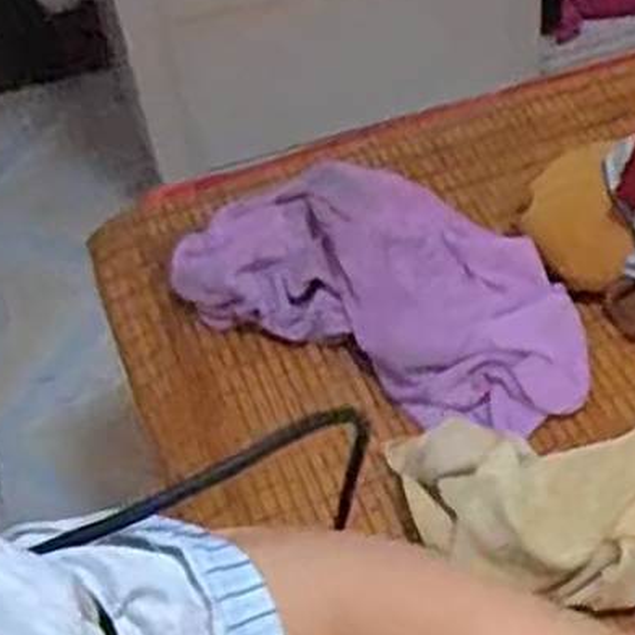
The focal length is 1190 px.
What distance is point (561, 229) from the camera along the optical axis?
48.97 inches

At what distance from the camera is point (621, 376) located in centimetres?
118.5

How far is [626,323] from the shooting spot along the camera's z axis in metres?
1.20

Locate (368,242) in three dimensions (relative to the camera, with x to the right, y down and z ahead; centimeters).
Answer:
(5.3, -7.6, 120.3)

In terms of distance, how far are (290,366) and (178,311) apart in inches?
5.53

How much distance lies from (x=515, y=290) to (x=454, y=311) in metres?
0.08

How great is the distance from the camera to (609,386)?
1.18 m

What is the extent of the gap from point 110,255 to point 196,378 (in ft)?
0.69

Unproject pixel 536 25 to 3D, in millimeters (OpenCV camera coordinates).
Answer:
(450, -598, 2406)

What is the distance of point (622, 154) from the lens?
1242mm

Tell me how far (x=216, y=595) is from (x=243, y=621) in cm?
1.1

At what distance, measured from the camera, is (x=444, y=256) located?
1213mm

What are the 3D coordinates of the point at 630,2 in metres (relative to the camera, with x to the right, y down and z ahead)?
(0.657, -0.660, 2.450)

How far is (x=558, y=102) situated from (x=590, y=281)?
375mm

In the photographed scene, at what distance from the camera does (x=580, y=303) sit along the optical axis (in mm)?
1222

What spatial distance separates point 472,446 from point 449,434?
4.2cm

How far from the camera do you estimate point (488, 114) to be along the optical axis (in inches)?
60.30

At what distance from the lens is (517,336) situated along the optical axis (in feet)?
3.86
